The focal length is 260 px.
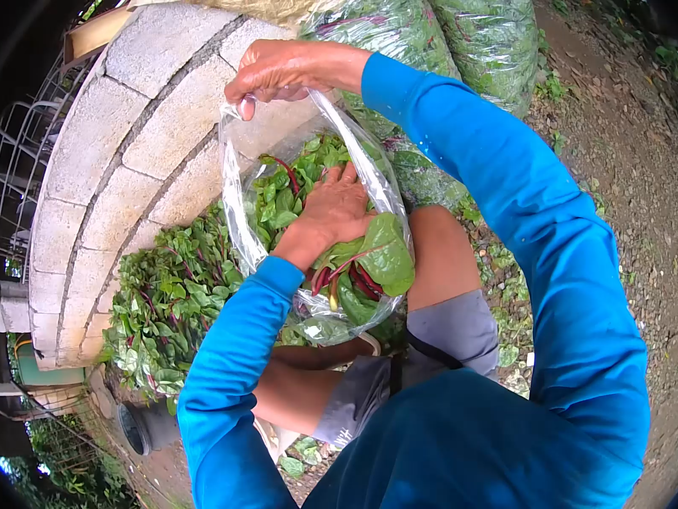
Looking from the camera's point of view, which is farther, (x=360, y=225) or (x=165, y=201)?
(x=165, y=201)

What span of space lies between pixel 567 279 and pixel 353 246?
0.248 m

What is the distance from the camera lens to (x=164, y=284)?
727 mm

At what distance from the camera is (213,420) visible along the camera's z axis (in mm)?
192

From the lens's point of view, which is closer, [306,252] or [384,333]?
[306,252]

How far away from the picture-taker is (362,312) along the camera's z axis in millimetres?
296

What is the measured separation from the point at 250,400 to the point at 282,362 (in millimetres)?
263

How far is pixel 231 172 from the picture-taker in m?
0.326

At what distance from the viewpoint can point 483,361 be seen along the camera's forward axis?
1.373 feet

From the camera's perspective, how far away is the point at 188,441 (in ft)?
0.586

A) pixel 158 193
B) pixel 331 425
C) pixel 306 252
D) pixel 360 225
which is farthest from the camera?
pixel 158 193

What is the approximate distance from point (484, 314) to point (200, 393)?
1.635 feet

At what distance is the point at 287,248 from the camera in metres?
0.291

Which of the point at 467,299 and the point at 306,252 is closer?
the point at 306,252

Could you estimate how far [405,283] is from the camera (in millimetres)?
279

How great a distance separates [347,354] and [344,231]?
1.630ft

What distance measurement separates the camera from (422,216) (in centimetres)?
50.0

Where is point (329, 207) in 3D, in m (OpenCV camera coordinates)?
(-0.011, -0.057, 0.312)

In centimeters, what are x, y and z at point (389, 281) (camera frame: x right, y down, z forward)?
(5.9, 3.1, 29.9)

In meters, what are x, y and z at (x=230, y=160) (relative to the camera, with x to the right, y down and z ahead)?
(-0.149, -0.129, 0.318)

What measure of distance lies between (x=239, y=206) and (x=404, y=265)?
8.99 inches

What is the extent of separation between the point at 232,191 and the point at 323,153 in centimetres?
17.2

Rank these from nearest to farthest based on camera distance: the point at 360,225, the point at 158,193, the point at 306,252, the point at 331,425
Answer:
the point at 306,252, the point at 360,225, the point at 331,425, the point at 158,193
